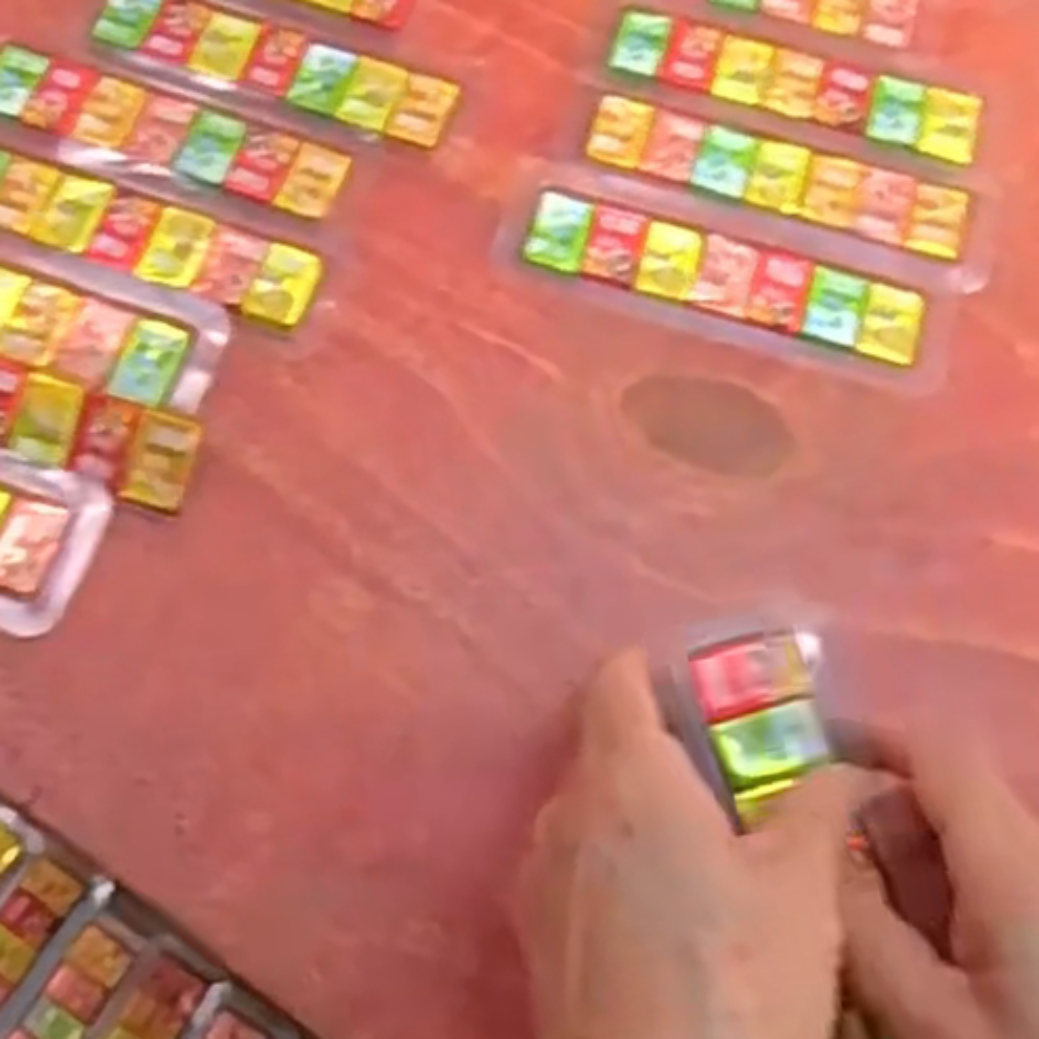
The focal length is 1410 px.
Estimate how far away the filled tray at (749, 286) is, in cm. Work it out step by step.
Edges: (504, 229), (943, 364)
Physical span: about 13.9 cm
Apparent span = sqrt((943 - 504)^2 + (364 - 229)^2) = 459 px
Distance = focal length * physical span / apparent span = 1410 * 13.9 / 459 = 42.7 cm
